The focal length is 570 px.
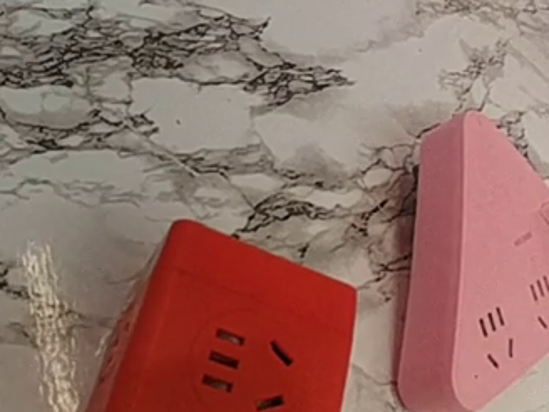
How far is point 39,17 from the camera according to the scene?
0.775 ft

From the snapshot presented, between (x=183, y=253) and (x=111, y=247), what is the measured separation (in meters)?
0.07

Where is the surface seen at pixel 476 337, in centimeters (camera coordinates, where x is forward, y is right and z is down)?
(20.9, 8.0, 5.1)

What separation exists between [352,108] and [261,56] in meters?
0.06

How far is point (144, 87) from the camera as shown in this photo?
242 millimetres

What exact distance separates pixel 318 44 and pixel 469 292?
0.17 meters

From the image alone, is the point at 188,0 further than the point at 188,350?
Yes

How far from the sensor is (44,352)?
17.1 centimetres

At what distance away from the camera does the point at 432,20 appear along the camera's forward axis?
1.255 feet

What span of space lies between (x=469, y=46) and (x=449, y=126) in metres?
0.17

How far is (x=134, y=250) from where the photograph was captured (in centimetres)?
20.3

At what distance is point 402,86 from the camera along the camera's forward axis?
325 mm

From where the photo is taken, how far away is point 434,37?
0.37 m

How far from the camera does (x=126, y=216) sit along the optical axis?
0.684ft

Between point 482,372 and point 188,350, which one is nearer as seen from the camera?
point 188,350

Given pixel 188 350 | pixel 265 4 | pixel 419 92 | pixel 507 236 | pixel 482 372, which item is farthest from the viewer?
pixel 419 92

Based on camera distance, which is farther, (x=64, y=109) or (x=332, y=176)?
(x=332, y=176)

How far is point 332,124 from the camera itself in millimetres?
281

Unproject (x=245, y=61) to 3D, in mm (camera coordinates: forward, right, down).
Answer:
(278, -14, -73)

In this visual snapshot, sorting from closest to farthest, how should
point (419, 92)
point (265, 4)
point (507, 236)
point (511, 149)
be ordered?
1. point (507, 236)
2. point (511, 149)
3. point (265, 4)
4. point (419, 92)

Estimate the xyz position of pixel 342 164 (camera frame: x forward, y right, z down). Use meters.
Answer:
(0.270, 0.033, -0.019)

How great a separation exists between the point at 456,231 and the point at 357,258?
0.04 meters

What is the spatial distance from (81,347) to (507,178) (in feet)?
0.65
